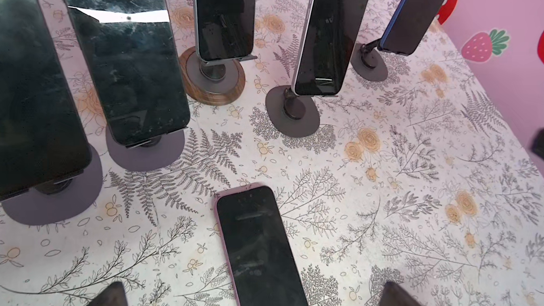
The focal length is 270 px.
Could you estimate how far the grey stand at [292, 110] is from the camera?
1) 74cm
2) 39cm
2

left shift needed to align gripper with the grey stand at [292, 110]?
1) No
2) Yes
1

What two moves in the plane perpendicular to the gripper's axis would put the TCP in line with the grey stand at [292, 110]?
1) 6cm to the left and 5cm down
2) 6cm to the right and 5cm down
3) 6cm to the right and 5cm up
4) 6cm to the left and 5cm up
2

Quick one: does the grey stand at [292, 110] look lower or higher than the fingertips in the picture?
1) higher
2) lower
1

